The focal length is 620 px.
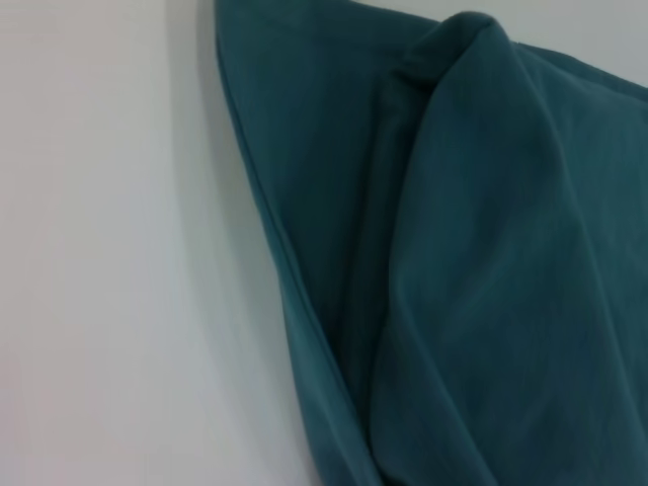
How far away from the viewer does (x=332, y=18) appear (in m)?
0.264

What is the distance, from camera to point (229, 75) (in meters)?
0.239

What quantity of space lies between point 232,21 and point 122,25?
0.043 m

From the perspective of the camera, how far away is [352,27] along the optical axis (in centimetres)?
26.6

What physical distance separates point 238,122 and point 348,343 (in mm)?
95

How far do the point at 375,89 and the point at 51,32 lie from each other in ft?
0.415

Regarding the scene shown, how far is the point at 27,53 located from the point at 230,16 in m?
0.077

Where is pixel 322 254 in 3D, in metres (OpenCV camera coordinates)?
(0.002, 0.003, 0.239)

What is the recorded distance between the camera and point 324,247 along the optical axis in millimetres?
240

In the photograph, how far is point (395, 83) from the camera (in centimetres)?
26.5

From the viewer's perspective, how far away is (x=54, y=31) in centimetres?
21.1

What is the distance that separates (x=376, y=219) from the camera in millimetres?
245

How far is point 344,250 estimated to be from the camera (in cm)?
24.2

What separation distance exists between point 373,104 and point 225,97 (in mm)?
64

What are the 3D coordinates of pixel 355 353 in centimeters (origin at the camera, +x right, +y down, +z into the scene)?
(1.5, 4.1, 23.4)

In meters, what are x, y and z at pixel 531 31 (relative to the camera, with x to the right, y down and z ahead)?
(0.112, -0.113, 0.327)

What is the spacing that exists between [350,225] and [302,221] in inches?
0.80

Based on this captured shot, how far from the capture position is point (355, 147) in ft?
0.836
